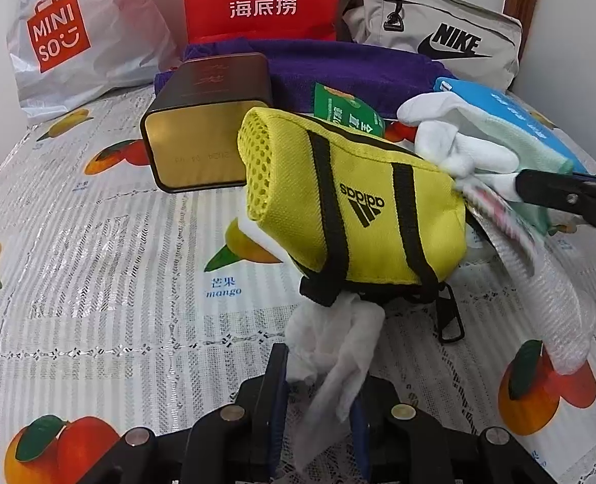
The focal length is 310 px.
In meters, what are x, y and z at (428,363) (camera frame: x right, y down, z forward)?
(0.058, 0.053, 0.122)

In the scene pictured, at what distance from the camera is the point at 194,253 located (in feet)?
0.533

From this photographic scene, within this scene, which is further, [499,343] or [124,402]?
[499,343]

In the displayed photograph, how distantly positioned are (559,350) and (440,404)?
0.065 m

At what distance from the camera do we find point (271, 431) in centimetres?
6.8

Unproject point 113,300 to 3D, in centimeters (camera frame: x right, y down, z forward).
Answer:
(-9.5, 2.8, 13.9)

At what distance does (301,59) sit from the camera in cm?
41.3

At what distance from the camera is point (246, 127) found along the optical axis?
0.115 meters

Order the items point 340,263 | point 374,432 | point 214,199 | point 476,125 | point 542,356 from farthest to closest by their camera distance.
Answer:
point 214,199 > point 476,125 > point 542,356 > point 340,263 > point 374,432

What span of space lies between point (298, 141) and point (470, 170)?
0.098m

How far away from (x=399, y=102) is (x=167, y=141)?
0.223m

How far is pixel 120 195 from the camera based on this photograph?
19.9 centimetres

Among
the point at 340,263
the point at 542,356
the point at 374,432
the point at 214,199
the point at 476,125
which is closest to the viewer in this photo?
the point at 374,432

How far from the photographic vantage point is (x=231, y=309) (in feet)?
0.456

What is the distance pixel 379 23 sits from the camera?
16.01 inches

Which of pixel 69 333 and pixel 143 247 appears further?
pixel 143 247

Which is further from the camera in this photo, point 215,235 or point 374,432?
point 215,235

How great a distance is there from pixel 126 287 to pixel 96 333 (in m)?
0.030

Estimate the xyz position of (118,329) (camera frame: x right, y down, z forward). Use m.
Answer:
(-0.087, 0.040, 0.128)

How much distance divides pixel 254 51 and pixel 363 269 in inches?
16.52

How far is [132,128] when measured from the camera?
27.2 centimetres

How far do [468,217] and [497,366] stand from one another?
77mm

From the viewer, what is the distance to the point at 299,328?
0.352 ft
